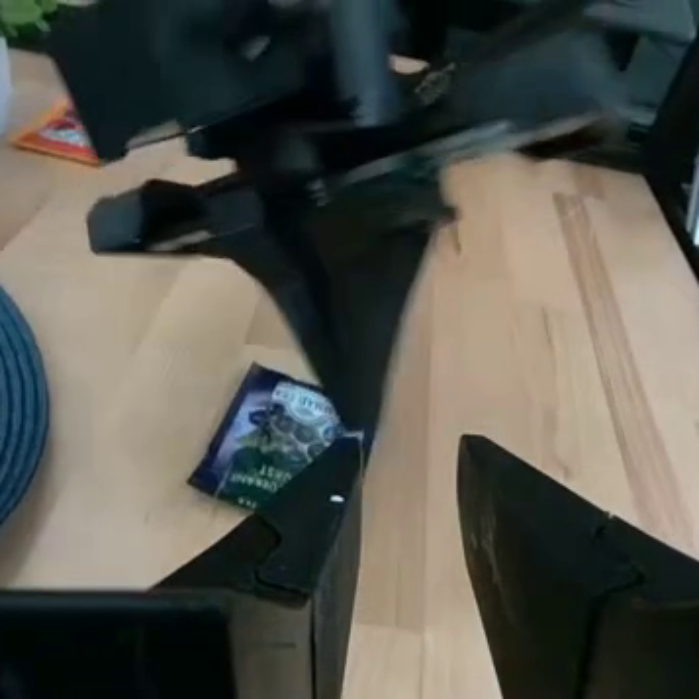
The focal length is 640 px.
Seen from the gripper's frame, the fingertips reach the orange sachet at (x=57, y=134) by moving 8.4 inches left, 2.1 inches up and 14.1 inches forward.
